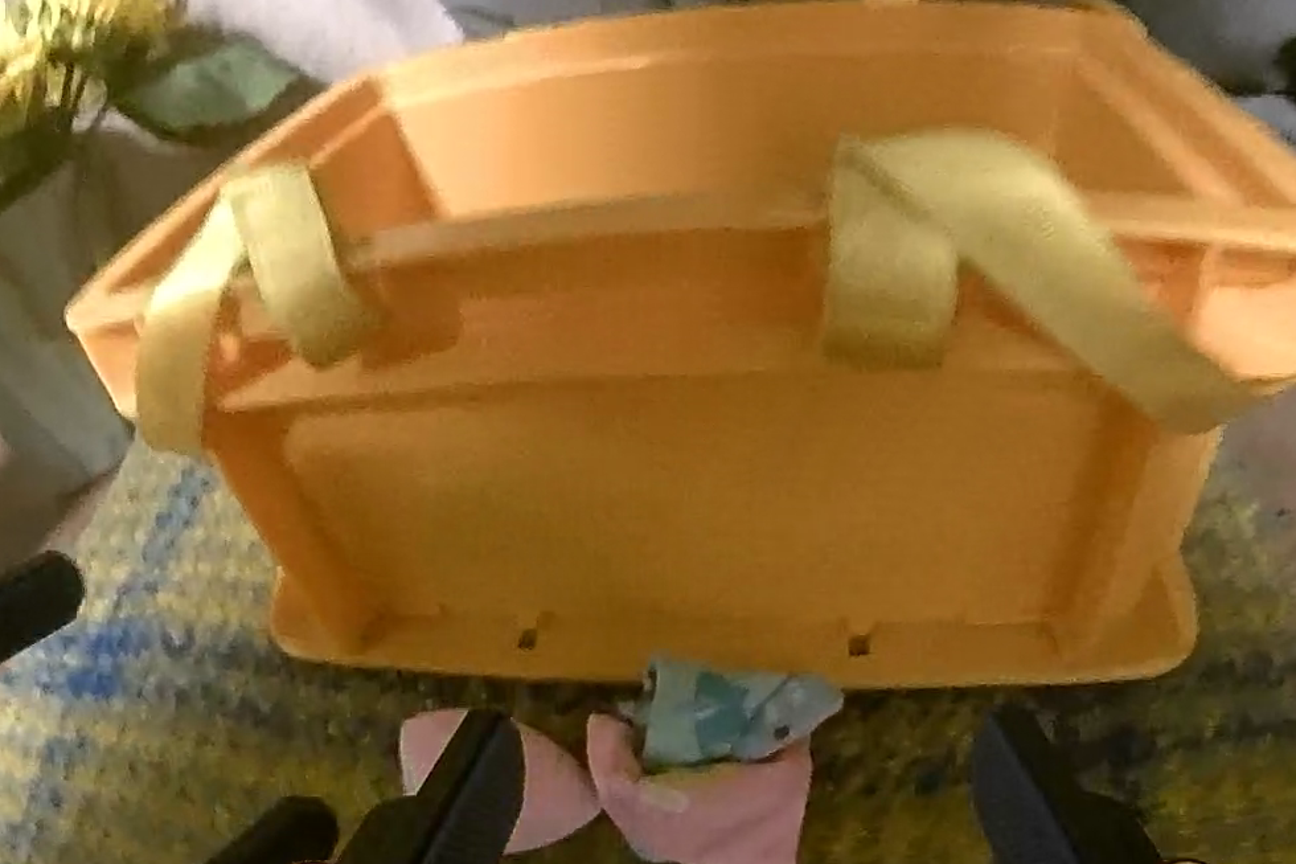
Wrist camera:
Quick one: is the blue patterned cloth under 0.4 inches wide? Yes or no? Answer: no
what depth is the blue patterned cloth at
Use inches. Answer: 7.4
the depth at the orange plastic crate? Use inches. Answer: 6.9
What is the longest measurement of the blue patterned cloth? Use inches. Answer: 2.0
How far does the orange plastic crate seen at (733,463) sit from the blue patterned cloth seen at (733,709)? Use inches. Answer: 2.3
